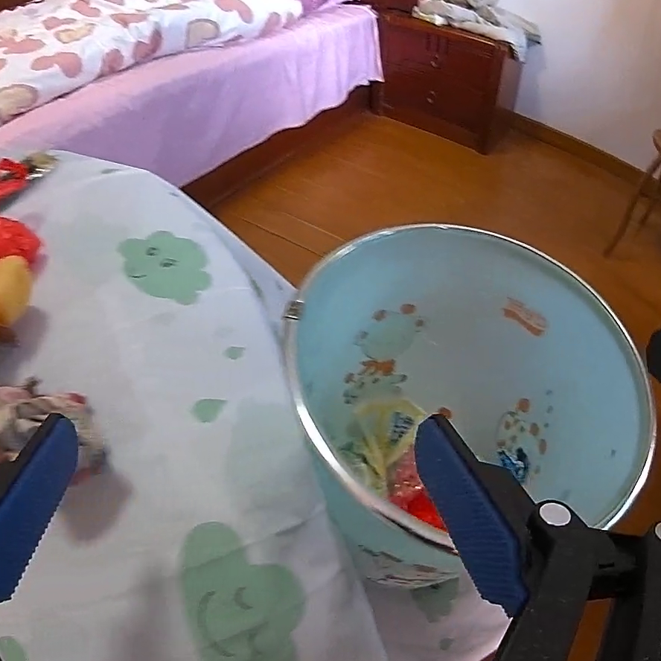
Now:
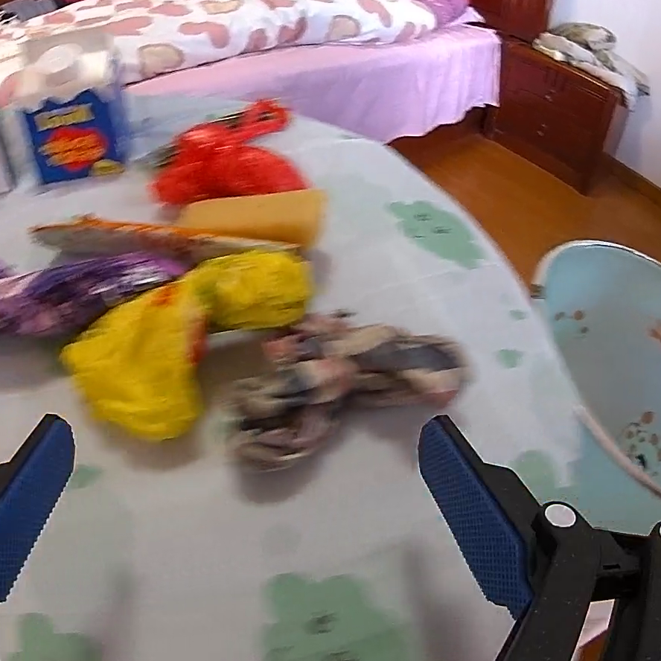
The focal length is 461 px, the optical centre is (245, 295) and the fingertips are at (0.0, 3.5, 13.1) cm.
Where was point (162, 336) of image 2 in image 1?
out of view
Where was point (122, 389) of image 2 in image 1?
out of view
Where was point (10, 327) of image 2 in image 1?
out of view
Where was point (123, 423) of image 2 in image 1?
out of view
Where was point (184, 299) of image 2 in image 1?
out of view
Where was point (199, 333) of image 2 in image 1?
out of view
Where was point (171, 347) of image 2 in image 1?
out of view
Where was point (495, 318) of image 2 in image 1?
[202, 360]
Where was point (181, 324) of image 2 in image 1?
out of view
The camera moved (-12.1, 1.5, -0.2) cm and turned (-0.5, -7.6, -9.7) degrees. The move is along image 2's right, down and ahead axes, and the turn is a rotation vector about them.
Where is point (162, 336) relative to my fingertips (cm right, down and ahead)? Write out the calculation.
Same point in image 1: out of view, so can't triangulate
Depth: about 16.8 cm
Right of the camera = (x - centre x) * depth / focal length = (162 - 245) * 16.8 / 461 = -3.0 cm
Down from the camera = (y - centre y) * depth / focal length = (336 - 295) * 16.8 / 461 = 1.5 cm
From the fingertips = (right, down, depth) - fingertips = (-3.0, 1.5, 16.8) - (0.0, 3.5, 13.1) = (-3.0, -2.0, 3.7) cm
Would the fingertips close on that exact spot? no
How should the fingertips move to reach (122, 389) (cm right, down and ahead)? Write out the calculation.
Same point in image 1: out of view, so can't triangulate
Depth: about 16.2 cm
Right of the camera: about -4.5 cm
Down from the camera: about 3.4 cm
From the fingertips = (right, down, depth) - fingertips = (-4.5, 3.4, 16.2) - (0.0, 3.5, 13.1) = (-4.5, -0.1, 3.1) cm
Would the fingertips close on that exact spot? no
